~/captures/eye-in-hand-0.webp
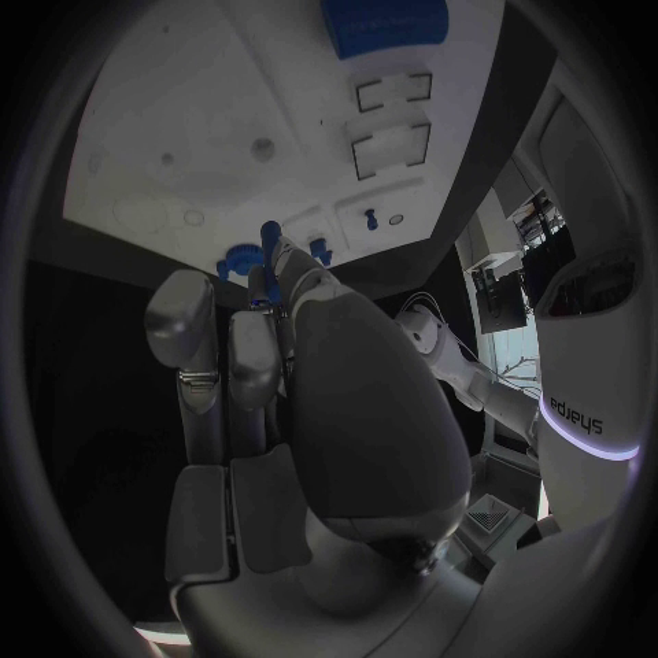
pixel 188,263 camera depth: 23 centimeters
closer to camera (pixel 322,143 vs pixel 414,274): pixel 322,143
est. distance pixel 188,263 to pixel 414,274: 57 centimeters
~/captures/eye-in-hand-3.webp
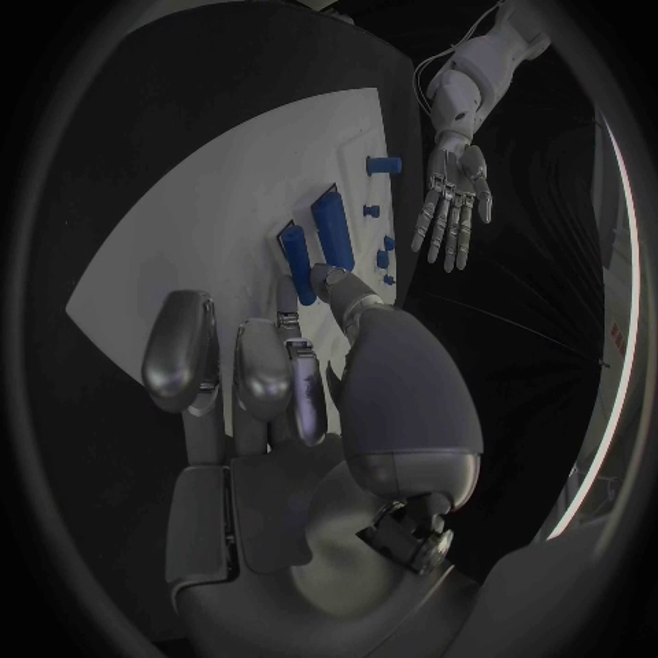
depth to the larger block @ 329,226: 15 centimeters
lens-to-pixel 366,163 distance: 22 centimeters
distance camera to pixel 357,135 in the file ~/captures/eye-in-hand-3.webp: 20 centimeters
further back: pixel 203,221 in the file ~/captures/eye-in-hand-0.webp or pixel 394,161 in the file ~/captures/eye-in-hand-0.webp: pixel 203,221 in the file ~/captures/eye-in-hand-0.webp
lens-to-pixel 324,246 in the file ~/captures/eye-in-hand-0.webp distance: 25 centimeters
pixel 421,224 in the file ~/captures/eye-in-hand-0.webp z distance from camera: 26 centimeters
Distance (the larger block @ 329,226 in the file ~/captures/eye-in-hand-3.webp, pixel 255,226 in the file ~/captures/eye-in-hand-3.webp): 6 centimeters
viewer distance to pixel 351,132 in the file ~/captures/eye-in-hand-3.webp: 18 centimeters
